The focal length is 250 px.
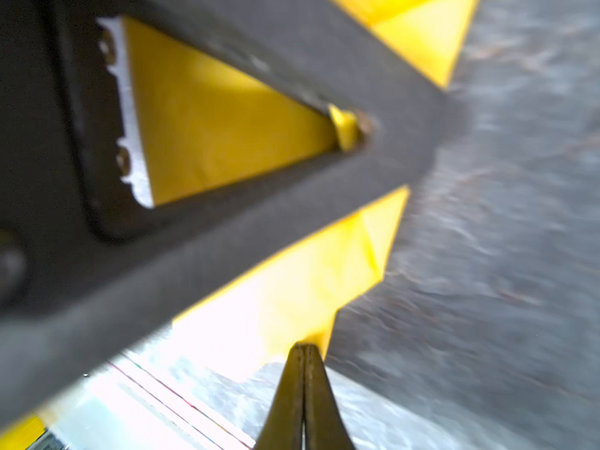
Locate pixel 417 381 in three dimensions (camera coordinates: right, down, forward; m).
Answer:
(0.039, 0.048, 0.084)

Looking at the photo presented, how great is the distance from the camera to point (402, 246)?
2.69 inches

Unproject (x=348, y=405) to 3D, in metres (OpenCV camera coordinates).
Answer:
(0.020, 0.068, 0.104)

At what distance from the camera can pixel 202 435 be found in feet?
0.627

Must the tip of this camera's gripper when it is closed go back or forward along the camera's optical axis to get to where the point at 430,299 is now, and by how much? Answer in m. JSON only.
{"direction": "back", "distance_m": 0.025}

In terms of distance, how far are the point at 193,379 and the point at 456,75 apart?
189mm

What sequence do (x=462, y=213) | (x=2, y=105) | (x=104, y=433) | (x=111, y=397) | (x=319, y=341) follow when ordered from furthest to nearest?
(x=104, y=433), (x=111, y=397), (x=319, y=341), (x=462, y=213), (x=2, y=105)

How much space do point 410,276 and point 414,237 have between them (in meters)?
0.011

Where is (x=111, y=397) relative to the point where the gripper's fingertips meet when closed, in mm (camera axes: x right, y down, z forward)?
(-187, 112, 162)

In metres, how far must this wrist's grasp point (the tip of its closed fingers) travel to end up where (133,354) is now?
0.163

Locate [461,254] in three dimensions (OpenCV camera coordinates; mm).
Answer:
(40, 7, 63)

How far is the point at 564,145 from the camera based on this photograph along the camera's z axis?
0.047 m

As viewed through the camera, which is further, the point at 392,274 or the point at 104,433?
the point at 104,433

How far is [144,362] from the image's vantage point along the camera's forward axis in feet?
0.614

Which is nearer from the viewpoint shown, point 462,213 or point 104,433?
point 462,213

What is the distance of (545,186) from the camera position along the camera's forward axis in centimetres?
5.0

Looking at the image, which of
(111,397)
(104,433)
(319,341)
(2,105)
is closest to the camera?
(2,105)

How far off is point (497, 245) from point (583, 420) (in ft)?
0.167

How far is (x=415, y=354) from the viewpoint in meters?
0.080

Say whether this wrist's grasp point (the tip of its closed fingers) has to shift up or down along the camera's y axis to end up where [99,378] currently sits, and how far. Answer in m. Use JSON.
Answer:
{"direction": "down", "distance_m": 0.092}

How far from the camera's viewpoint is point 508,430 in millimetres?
76

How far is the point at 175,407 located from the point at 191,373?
6.0 centimetres

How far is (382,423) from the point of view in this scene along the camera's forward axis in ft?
0.326

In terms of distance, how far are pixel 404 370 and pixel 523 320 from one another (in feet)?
0.125

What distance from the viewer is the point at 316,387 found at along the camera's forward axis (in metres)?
0.073

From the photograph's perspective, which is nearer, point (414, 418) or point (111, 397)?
point (414, 418)
